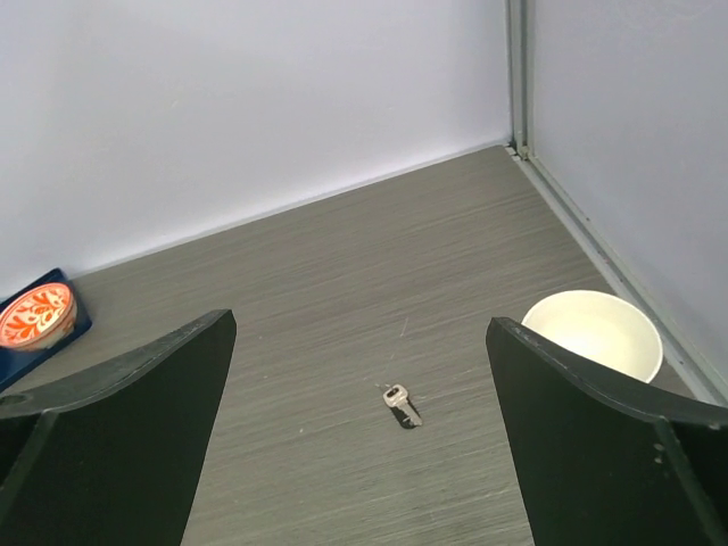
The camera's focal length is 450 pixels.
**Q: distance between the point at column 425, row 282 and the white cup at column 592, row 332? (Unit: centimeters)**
Approximately 21.0 cm.

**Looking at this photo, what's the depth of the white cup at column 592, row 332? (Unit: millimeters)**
Looks like 419 mm.

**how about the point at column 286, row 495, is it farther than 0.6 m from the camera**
no

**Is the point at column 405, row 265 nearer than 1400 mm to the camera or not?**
yes

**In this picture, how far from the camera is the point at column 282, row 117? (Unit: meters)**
0.690 m, roughly.

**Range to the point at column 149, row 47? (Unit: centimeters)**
The depth is 59.9 cm.

